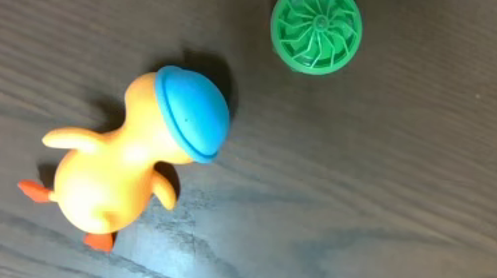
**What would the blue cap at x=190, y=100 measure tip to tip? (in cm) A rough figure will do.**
around 5 centimetres

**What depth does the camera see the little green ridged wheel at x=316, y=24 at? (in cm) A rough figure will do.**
around 24 centimetres

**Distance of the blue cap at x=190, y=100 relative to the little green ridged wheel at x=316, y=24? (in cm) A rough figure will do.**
around 8 centimetres

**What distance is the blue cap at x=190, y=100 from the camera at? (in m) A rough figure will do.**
around 0.22 metres

